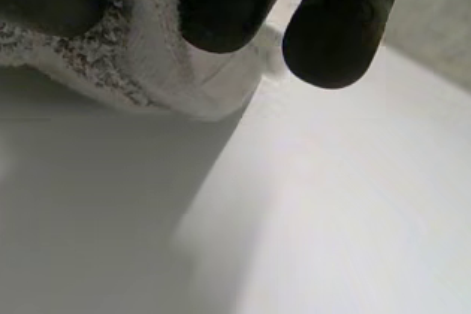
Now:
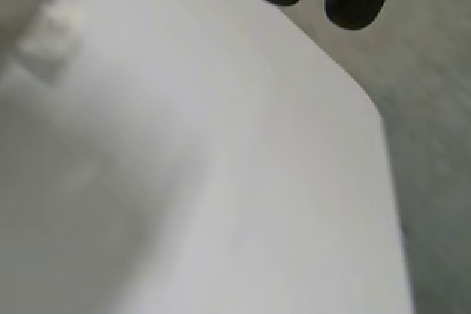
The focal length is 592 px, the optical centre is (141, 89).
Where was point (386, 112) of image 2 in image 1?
out of view
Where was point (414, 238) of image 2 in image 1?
out of view
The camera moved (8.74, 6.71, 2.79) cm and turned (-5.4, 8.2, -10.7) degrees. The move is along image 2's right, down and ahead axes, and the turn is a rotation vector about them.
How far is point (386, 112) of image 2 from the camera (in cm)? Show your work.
In image 1: out of view, so can't triangulate
Depth by eye ≈ 63.0 cm
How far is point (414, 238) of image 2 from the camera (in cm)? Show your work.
In image 1: out of view, so can't triangulate
Depth by eye ≈ 68.5 cm
